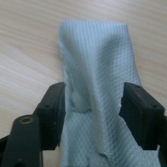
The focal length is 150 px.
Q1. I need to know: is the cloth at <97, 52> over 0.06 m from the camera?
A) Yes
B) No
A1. A

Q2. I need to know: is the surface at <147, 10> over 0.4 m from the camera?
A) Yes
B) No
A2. B

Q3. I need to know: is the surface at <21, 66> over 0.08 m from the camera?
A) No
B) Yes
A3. B

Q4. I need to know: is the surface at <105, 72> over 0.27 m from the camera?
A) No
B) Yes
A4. A

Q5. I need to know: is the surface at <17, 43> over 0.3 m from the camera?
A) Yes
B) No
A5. B

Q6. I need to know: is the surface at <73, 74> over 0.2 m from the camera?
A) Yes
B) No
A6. B

